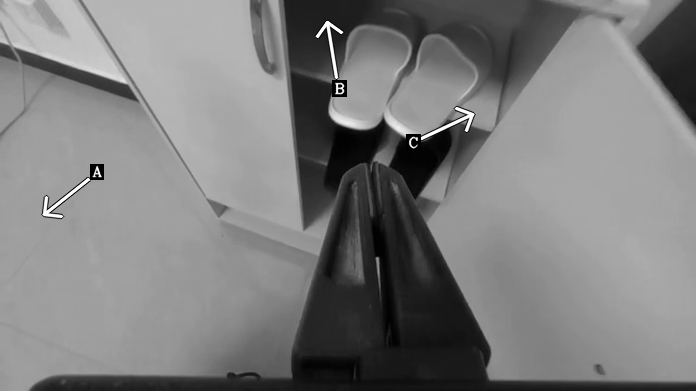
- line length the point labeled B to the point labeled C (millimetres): 262
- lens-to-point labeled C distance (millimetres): 491
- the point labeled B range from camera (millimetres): 547
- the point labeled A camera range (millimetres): 973
